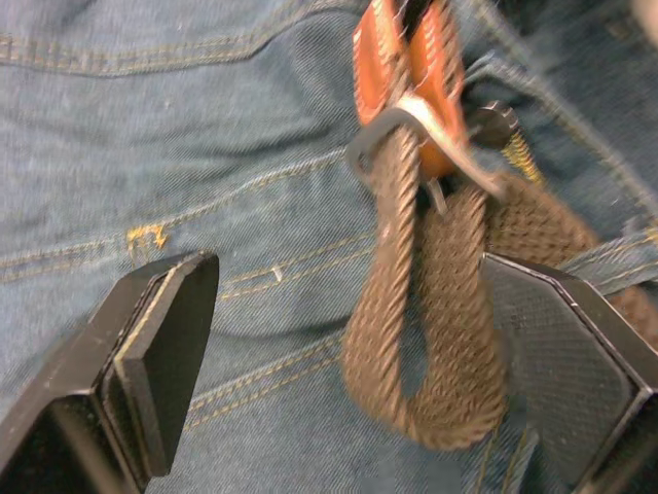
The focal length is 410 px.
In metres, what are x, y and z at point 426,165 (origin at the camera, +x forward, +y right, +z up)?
(0.106, 0.026, 0.021)

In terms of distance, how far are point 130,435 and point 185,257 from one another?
3.7 cm

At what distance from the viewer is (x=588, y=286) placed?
0.244ft

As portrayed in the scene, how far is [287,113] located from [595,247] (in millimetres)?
119

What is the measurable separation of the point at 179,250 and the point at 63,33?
13.2 cm

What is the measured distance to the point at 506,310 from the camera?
91 millimetres

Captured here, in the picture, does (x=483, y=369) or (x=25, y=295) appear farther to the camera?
(x=25, y=295)

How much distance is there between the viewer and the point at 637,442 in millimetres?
58

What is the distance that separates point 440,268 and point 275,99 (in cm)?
10.1

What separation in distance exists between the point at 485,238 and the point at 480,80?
0.053 meters

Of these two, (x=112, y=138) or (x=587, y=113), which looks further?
(x=112, y=138)

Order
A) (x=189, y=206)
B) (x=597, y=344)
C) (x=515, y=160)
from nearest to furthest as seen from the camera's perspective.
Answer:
(x=597, y=344), (x=515, y=160), (x=189, y=206)

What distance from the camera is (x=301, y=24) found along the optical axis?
6.30 inches

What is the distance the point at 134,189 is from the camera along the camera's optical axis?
6.92 inches

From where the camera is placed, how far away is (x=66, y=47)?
196mm

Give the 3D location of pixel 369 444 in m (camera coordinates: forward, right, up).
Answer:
(0.137, 0.015, -0.068)

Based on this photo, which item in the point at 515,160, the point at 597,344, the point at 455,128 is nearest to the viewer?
the point at 597,344

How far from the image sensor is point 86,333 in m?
0.062

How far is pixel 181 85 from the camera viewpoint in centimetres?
18.4

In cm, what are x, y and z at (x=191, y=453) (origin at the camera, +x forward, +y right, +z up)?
(14.7, -4.9, -7.7)

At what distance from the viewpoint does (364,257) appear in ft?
0.470

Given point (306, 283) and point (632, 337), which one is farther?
point (306, 283)

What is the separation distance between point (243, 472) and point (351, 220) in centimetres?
9.8
